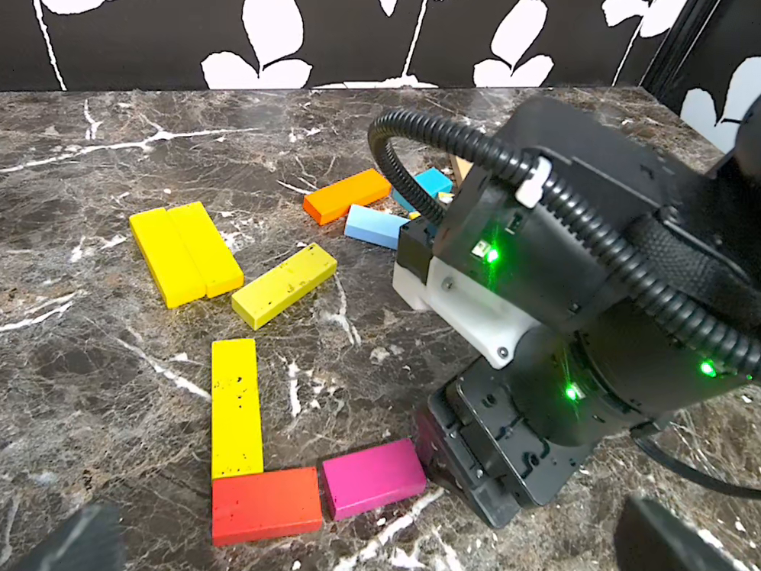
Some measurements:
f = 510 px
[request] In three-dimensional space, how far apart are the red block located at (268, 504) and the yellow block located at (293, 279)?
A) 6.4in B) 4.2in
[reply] A)
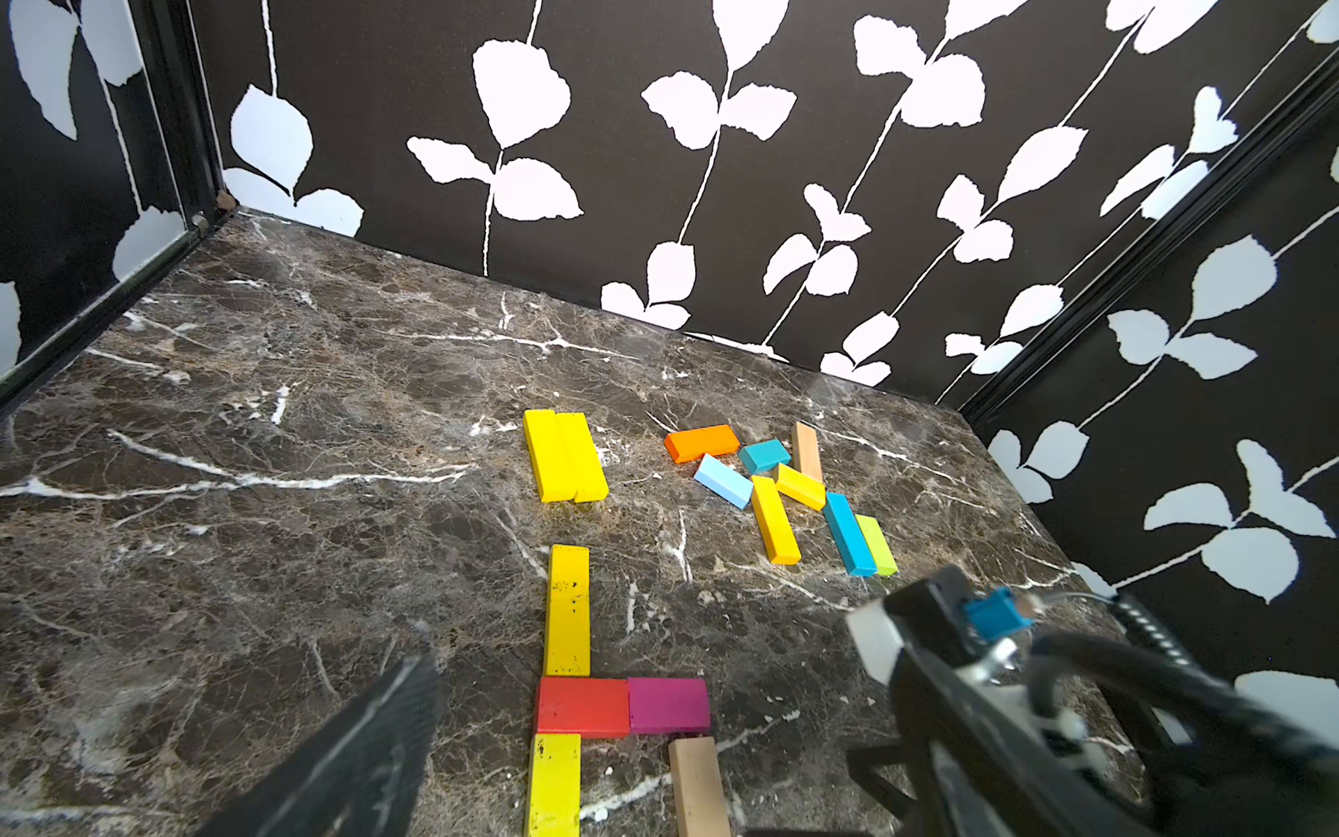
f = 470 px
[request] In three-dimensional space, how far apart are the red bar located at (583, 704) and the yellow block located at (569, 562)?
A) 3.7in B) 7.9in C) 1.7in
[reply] A)
